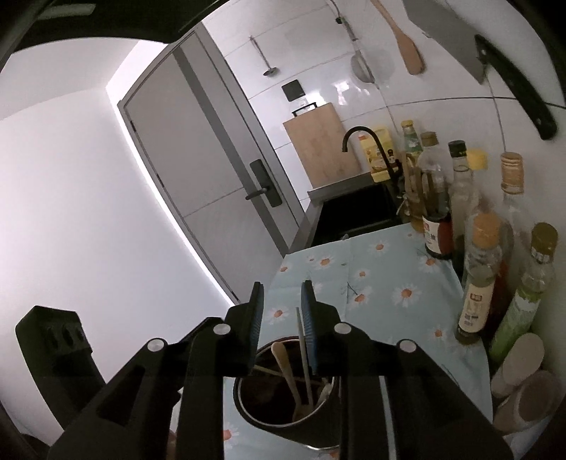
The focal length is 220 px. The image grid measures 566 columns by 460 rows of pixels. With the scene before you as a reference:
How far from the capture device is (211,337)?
72mm

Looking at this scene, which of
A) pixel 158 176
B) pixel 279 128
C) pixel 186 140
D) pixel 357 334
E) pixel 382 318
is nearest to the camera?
pixel 357 334

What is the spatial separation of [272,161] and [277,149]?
73 millimetres

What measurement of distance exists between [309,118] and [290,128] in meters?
0.106

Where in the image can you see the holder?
(283, 418)

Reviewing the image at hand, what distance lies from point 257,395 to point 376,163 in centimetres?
95.5

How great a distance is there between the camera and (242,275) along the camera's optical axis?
63.98 inches

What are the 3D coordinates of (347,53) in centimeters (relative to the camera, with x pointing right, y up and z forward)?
(29.7, 80.9, 68.2)

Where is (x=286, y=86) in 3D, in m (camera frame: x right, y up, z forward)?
(0.025, 0.698, 0.856)

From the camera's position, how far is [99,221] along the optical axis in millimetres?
1016

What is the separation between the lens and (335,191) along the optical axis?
1.025m

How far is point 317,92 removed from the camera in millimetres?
832

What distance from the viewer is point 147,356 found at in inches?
2.26

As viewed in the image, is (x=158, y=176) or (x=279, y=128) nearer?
(x=279, y=128)

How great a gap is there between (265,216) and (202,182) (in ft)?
1.520

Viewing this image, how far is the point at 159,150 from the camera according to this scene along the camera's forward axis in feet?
4.089

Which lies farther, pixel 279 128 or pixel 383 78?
pixel 279 128

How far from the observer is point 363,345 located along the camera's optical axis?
67mm
